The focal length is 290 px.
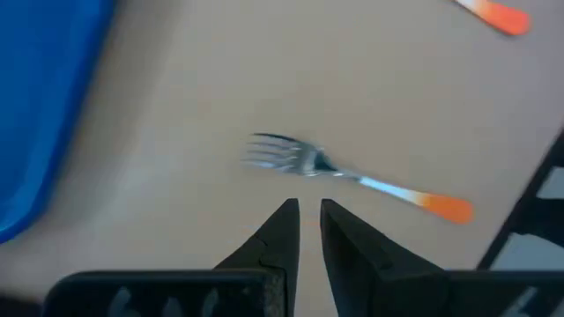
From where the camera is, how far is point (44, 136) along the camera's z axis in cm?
20.0

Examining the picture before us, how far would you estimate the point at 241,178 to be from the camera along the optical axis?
0.241 metres

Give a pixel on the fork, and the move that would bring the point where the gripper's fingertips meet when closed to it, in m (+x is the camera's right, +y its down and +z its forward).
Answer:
[352,176], offset (0.053, -0.005, 0.153)

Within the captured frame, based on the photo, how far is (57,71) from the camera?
0.195 meters

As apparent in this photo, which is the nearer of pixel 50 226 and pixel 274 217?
pixel 274 217

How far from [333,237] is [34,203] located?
0.234m

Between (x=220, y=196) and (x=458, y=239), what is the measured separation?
0.258 metres

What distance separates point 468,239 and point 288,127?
0.784 feet

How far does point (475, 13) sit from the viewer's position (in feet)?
0.826

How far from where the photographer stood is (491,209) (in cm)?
30.8

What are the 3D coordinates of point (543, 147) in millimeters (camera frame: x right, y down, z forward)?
(278, -15, 303)

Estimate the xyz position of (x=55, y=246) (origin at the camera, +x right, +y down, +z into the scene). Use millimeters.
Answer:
(-180, 67, 222)

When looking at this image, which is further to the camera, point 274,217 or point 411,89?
point 411,89

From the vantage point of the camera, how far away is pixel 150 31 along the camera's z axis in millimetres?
203

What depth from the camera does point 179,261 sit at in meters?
0.246

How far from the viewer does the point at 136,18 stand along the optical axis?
200 millimetres

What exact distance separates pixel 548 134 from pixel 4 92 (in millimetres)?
484
